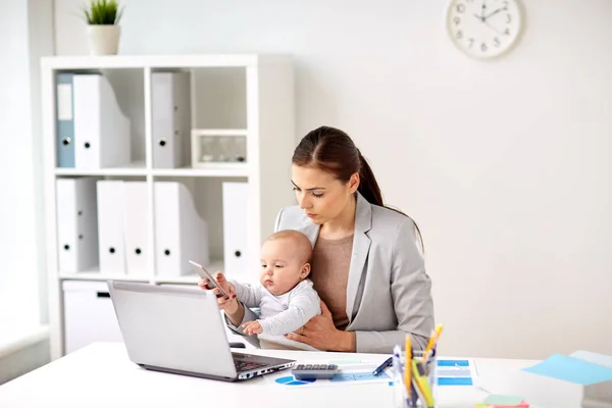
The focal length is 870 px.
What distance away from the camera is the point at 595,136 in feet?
11.9

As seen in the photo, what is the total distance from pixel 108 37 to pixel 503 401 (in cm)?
252

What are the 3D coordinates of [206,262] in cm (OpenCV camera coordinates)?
(-44, 26, 386)

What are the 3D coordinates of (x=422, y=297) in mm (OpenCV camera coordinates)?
(353, 282, 2613)

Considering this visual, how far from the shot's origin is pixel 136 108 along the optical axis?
405 cm

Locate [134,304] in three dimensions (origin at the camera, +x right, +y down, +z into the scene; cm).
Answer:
(-44, 25, 219)

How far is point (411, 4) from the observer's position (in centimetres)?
372

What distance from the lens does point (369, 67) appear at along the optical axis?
379 centimetres

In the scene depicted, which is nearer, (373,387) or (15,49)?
(373,387)

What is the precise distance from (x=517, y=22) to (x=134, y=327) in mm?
2188

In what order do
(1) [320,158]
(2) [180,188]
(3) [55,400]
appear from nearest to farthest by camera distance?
1. (3) [55,400]
2. (1) [320,158]
3. (2) [180,188]

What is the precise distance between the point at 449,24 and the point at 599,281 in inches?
49.6

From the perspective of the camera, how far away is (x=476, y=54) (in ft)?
12.0

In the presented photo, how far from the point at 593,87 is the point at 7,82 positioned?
8.56ft

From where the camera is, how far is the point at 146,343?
222cm

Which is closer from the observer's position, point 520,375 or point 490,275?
point 520,375

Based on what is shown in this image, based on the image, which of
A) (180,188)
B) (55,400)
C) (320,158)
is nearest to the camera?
(55,400)

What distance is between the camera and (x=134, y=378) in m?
2.19

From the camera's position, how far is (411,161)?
3799 mm

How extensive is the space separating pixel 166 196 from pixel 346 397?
6.04 feet

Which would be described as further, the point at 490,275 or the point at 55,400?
the point at 490,275

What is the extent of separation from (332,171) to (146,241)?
54.3 inches

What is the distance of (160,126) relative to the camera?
11.9 ft
